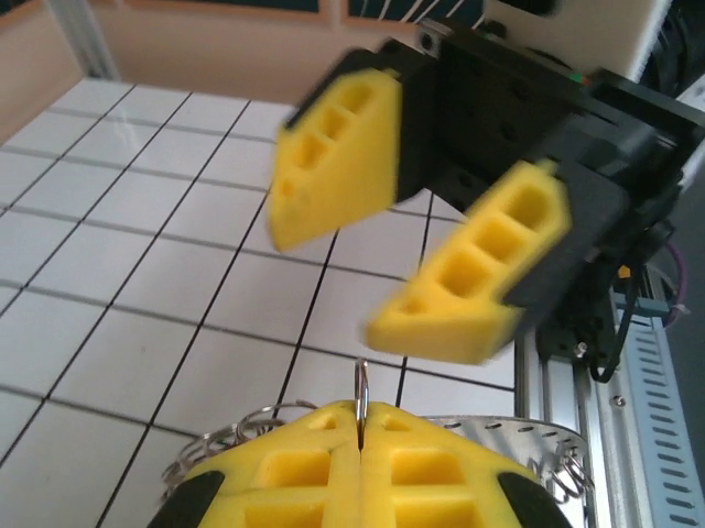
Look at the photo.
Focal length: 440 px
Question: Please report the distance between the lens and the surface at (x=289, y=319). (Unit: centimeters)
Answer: It's about 42.8 centimeters away.

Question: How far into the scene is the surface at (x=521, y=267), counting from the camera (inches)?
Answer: Around 4.1 inches.

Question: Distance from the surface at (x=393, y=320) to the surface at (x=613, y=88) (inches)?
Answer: My estimate is 3.6 inches.

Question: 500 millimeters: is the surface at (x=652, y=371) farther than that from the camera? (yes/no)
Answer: No

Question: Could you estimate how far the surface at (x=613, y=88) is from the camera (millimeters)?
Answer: I'd estimate 122 millimeters.

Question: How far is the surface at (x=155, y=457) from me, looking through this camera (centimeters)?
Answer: 34.7 centimeters or so.

